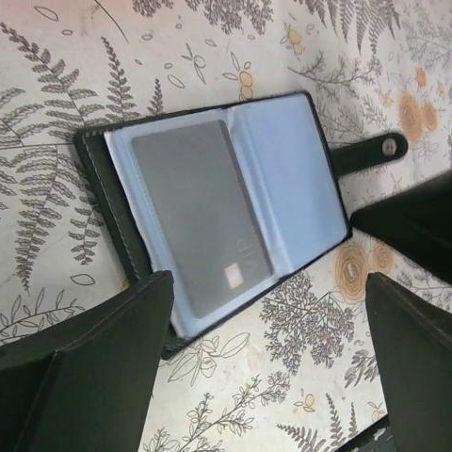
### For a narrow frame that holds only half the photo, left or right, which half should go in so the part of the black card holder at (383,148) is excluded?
Left.

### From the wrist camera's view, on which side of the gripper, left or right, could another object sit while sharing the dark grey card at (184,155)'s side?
Left.

